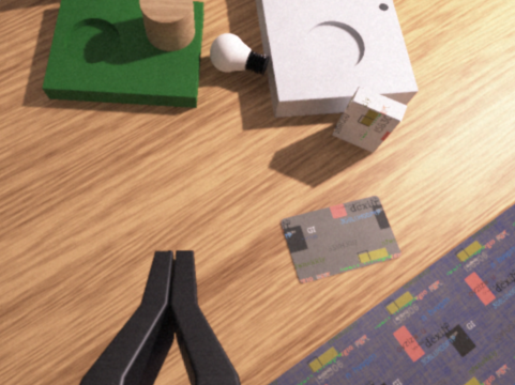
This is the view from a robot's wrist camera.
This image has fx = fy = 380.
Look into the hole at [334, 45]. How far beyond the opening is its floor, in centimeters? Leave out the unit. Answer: 0.4
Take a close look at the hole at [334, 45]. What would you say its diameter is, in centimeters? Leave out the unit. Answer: 5.3
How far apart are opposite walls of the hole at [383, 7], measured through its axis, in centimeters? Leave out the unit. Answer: 0.9
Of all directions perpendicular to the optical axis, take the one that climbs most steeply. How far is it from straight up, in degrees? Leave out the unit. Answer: 68
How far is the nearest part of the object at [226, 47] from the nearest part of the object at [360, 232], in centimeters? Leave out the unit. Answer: 12.7
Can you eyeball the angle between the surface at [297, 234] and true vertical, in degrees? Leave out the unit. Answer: 90
